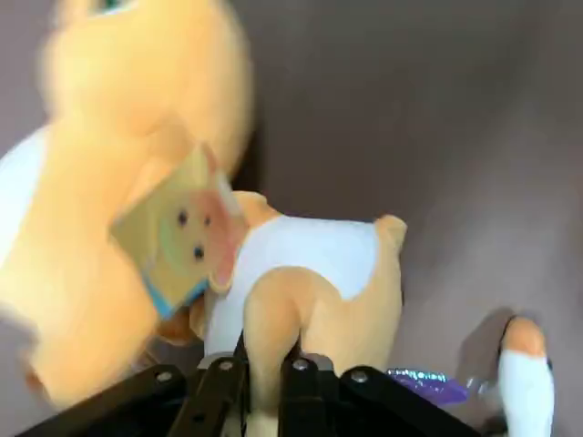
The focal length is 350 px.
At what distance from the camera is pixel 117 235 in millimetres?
138

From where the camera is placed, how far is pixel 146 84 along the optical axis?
0.158 meters

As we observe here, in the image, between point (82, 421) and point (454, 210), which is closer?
point (82, 421)

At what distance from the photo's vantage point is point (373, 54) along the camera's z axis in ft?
0.908

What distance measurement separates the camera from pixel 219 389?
3.73 inches

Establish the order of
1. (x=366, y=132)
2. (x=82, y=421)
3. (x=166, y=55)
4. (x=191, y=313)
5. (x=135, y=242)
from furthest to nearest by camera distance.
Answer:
(x=366, y=132) > (x=191, y=313) > (x=166, y=55) > (x=135, y=242) > (x=82, y=421)

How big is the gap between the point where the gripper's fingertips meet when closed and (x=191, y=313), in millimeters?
52

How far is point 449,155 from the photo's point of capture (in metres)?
0.304

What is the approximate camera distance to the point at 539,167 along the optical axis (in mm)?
312

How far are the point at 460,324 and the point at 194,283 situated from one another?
0.302 m

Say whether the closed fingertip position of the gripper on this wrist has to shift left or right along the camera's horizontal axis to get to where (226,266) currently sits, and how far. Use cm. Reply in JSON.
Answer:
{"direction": "left", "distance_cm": 2.2}

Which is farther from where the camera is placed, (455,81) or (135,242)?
(455,81)

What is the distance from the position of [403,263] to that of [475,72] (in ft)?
0.568

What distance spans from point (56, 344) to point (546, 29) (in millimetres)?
386

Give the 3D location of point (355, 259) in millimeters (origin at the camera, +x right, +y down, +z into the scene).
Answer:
(27, 15, 150)

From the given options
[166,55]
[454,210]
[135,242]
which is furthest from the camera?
[454,210]

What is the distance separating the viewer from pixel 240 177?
0.298 m

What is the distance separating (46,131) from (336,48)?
210mm

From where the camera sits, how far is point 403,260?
330 millimetres

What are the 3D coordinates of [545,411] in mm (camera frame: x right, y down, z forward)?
(245, 183, 341)

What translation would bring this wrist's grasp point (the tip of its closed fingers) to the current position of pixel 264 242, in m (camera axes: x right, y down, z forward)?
(-0.005, -0.042, 0.003)

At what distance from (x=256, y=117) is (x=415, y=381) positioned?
30.9cm

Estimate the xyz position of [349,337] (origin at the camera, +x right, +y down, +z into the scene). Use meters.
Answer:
(0.021, 0.043, 0.133)

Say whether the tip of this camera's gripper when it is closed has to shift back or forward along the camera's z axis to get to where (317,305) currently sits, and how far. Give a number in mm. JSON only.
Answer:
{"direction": "back", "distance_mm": 26}

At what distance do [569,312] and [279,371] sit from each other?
0.382 m

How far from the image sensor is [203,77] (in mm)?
175

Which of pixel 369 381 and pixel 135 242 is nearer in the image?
pixel 369 381
